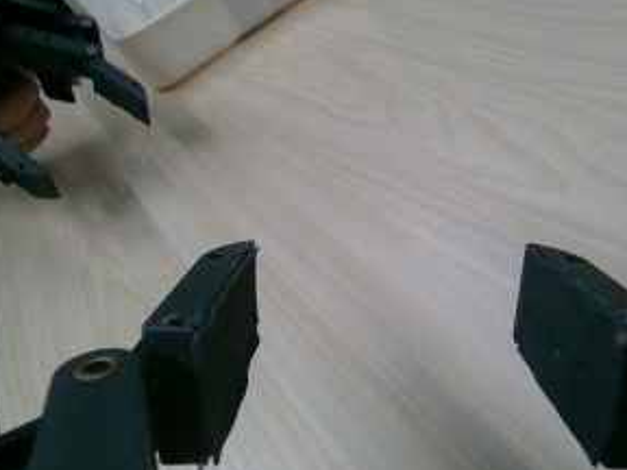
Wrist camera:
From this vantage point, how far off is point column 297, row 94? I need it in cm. 30.8
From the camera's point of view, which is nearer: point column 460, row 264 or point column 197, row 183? point column 460, row 264
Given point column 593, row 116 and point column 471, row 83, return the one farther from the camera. point column 471, row 83
